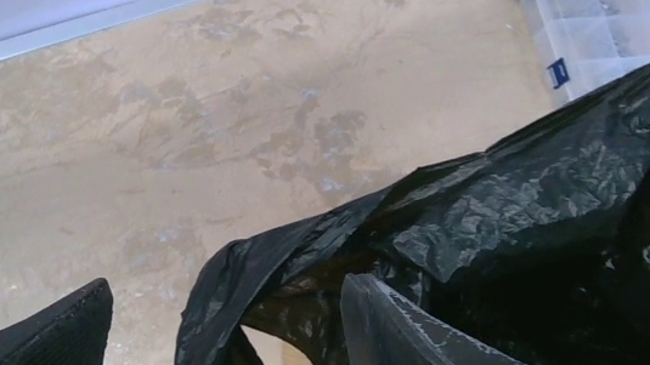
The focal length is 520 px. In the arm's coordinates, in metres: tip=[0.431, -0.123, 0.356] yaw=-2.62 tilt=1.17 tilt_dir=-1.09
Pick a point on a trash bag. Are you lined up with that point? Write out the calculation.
Trash bag: at (575, 241)
Going straight down, the gripper lands at: (212, 346)
Error right in the image ≈ 0.128 m
Error up in the image ≈ 0.022 m
Image right, in the arm's axes = (cos(yaw), sin(yaw)) = (cos(-2.62), sin(-2.62)) = (-0.867, -0.498)
Image up, in the arm's axes = (-sin(yaw), cos(yaw)) = (0.498, -0.867)
Move = error right × image right + error up × image up = 0.128 × (-0.867, -0.498) + 0.022 × (0.498, -0.867) = (-0.100, -0.083) m
New position = tip + move = (0.431, -0.123) + (-0.100, -0.083) = (0.331, -0.206) m
Length of the move = √((-0.100)² + (-0.083)²) = 0.130 m
Lined up (within 0.02 m)? 0.130 ≥ 0.02, so no
